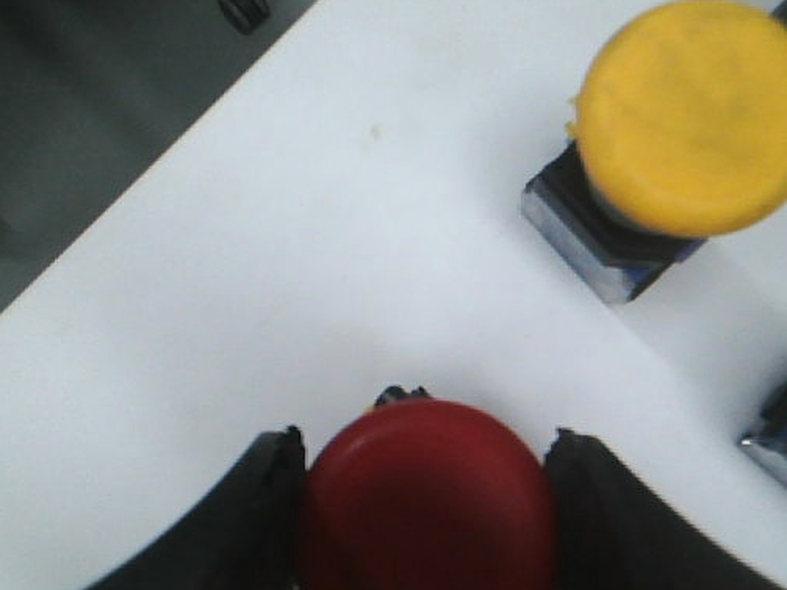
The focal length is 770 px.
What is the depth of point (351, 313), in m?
0.200
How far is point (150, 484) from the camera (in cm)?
20.2
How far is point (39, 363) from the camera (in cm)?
20.0
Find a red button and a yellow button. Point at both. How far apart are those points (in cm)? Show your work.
Red button: pixel (429, 523), depth ≈ 10.6 cm
Yellow button: pixel (700, 125), depth ≈ 12.5 cm
Offset across the image ≈ 7.4 cm
Depth offset = 12.5 − 10.6 = 1.9 cm
Distance = √(offset across the image² + depth offset²) = √(7.4² + 1.9²) = 7.6 cm
